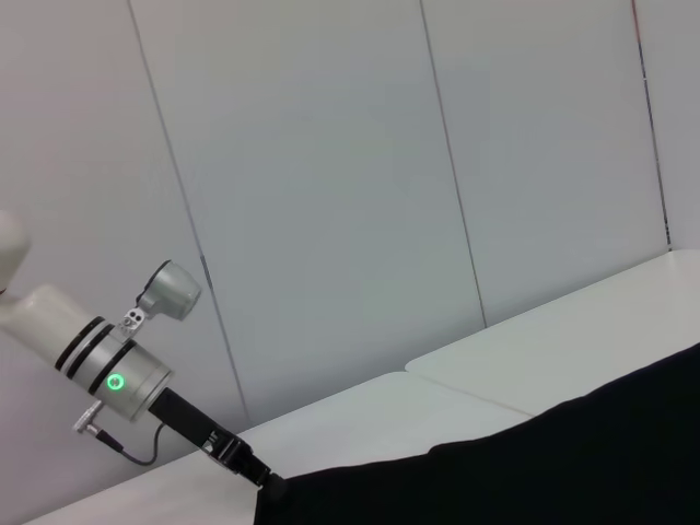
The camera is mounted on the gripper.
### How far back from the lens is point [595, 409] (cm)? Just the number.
66.1

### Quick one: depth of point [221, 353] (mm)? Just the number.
895

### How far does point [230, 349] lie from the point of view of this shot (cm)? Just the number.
89.9

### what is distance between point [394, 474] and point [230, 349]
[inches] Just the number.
13.8

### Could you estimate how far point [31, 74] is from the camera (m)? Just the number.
0.772

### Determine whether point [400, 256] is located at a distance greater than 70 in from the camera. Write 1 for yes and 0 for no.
0

